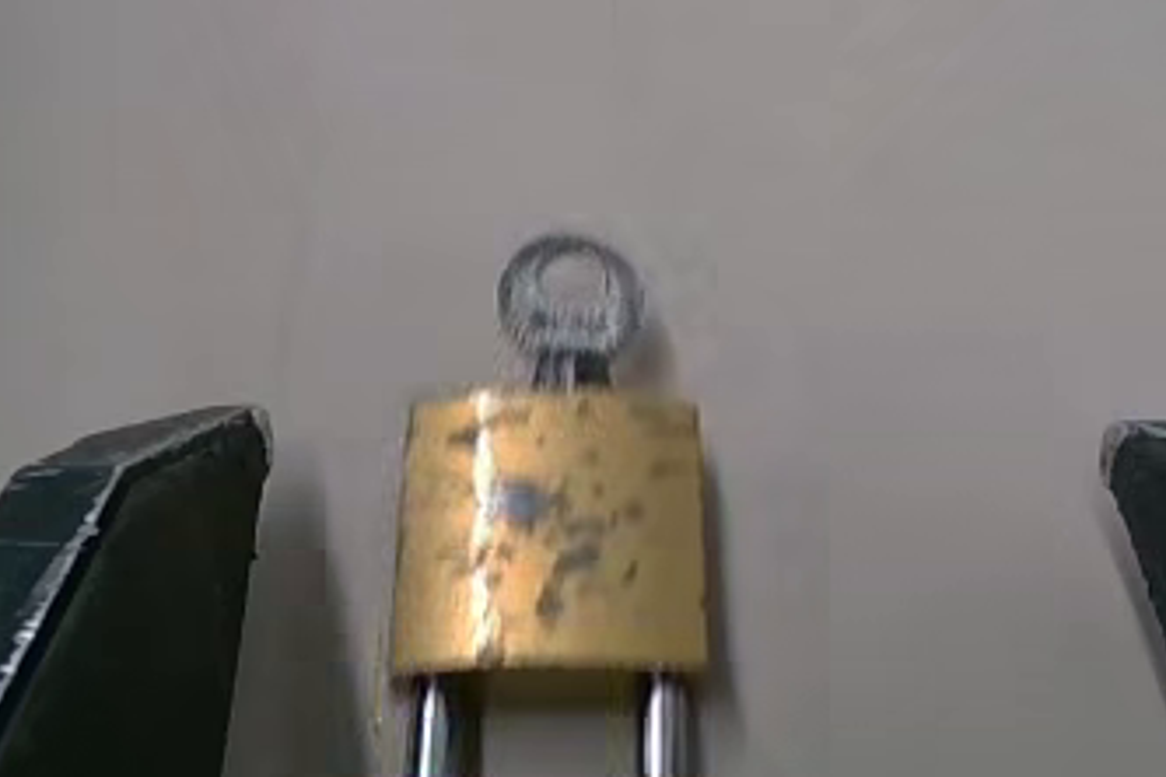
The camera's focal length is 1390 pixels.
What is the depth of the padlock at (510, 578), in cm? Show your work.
Actual size ≈ 2.2 cm
Edge pixels: (396, 570), (703, 593)
Apparent size = √((703 − 396)² + (593 − 570)²) = 308 px
Distance from the camera = focal length × actual size ÷ apparent size = 1390 × 2.2 ÷ 308 = 9.9 cm
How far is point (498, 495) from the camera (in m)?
0.098
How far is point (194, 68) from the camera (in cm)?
12.6
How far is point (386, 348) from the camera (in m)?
0.112
